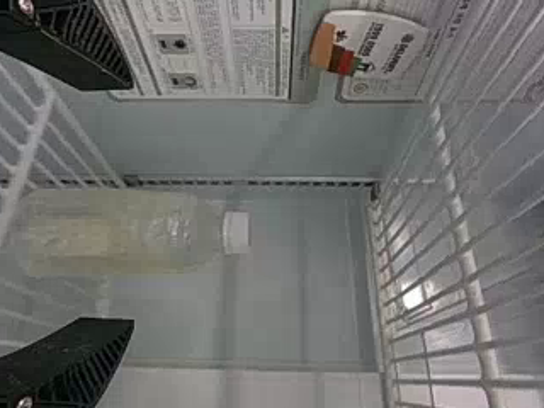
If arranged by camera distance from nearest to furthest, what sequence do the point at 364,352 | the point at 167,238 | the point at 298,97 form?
the point at 167,238 → the point at 298,97 → the point at 364,352

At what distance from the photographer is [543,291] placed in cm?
14.7

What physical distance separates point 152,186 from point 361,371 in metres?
0.29

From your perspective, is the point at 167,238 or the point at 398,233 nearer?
the point at 167,238

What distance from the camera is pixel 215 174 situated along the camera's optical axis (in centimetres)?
39.5

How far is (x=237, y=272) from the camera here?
1.300 feet

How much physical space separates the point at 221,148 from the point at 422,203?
0.19 m

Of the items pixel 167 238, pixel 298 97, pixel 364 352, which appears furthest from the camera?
pixel 364 352

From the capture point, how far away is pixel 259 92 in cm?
28.5

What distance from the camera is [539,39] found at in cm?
23.5

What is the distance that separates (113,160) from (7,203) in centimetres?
15.2

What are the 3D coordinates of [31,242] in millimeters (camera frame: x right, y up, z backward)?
(-156, -25, -237)

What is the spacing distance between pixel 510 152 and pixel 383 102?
0.494 ft

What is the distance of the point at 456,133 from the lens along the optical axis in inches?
8.81

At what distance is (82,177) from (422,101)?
296 millimetres

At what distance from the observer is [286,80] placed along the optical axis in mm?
273

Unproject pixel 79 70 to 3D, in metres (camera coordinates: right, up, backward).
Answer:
(-0.081, 0.056, -0.154)

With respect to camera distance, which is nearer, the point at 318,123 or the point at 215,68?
the point at 215,68

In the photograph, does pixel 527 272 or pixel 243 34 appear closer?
pixel 243 34

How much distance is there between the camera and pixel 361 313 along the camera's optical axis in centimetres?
37.9

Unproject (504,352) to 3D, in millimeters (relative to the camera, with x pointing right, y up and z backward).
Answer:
(224, -144, -354)

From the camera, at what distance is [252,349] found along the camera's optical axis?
36.4 centimetres

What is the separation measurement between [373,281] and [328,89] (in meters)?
0.21
